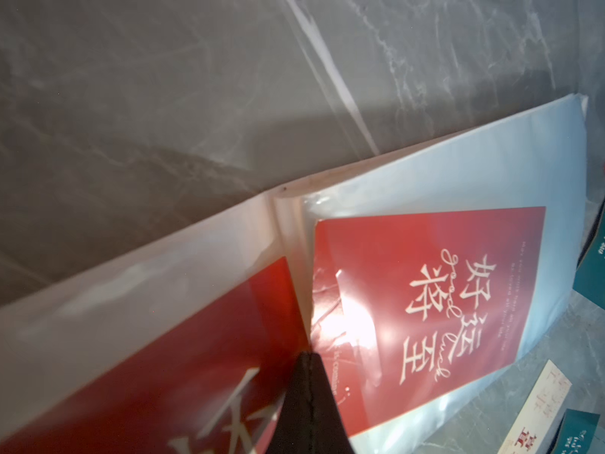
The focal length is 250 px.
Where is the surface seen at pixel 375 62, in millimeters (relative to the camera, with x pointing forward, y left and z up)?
(109, -32, 67)

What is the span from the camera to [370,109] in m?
0.113

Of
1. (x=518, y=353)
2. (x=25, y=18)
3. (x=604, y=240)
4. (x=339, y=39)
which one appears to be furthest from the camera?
(x=604, y=240)

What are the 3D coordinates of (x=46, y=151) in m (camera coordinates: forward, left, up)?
(0.076, 0.074, 0.021)

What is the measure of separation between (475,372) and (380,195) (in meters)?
0.122

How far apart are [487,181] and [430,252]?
0.052 metres

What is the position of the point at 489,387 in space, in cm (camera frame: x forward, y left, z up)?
(21.0, -15.8, -12.7)

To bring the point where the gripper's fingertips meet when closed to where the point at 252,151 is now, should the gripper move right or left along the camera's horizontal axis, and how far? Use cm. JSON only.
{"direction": "left", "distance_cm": 2.2}

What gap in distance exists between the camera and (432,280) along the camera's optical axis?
116 millimetres

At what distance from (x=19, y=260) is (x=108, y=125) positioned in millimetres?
46

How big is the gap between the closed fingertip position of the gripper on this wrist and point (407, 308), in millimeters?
49

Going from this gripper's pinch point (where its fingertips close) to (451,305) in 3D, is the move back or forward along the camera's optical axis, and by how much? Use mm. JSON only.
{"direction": "forward", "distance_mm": 27}

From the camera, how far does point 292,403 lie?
2.80 inches

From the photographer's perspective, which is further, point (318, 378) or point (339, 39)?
point (339, 39)

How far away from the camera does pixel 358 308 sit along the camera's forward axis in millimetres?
103

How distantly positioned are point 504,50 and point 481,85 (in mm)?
24

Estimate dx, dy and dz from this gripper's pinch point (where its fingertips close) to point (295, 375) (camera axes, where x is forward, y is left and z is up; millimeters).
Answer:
(-14, 6, 5)

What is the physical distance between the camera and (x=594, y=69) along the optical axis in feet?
0.576

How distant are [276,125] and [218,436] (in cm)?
11.1

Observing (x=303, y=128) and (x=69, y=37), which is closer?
(x=69, y=37)

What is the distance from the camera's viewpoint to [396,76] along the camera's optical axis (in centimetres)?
11.4

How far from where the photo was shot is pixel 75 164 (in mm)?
79

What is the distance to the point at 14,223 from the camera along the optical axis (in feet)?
0.251

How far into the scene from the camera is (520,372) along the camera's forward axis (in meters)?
0.227

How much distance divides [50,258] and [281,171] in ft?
0.257

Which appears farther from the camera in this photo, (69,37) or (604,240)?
(604,240)

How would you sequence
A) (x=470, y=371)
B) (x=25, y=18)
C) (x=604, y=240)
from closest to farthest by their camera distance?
(x=25, y=18)
(x=470, y=371)
(x=604, y=240)
